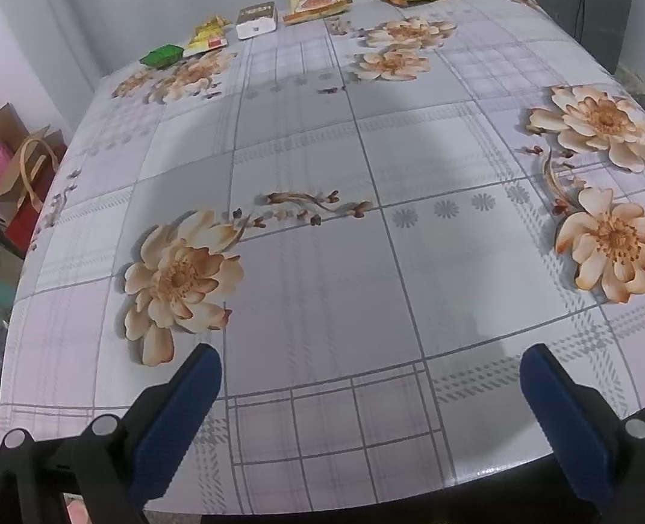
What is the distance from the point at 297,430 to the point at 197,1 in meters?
1.152

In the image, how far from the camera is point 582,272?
0.533ft

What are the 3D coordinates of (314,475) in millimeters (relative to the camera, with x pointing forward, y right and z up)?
(146, -6, -95)

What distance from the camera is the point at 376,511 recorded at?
0.462 ft

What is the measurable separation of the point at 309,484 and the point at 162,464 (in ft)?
0.303

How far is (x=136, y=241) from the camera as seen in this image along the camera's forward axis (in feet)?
0.829

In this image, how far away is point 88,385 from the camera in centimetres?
19.5

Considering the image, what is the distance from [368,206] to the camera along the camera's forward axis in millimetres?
221

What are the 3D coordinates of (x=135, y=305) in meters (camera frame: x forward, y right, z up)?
(0.220, -0.123, -0.029)

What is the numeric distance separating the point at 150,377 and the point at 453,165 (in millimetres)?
227

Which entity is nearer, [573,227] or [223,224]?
[573,227]

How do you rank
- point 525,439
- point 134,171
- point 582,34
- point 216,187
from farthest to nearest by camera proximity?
point 582,34, point 134,171, point 216,187, point 525,439

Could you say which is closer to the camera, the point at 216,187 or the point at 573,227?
the point at 573,227

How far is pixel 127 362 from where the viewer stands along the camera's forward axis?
198 mm

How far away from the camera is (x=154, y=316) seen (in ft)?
0.696

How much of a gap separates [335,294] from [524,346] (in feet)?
0.325

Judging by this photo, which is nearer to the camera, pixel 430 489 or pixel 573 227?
pixel 430 489

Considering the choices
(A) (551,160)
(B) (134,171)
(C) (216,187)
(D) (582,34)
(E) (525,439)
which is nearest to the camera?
(E) (525,439)

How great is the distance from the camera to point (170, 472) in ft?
0.249

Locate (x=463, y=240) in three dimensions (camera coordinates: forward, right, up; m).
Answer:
(0.193, 0.077, 0.012)

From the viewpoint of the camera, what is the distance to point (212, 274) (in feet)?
0.720

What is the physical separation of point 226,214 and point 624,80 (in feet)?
4.842

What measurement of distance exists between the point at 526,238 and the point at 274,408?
16.0cm
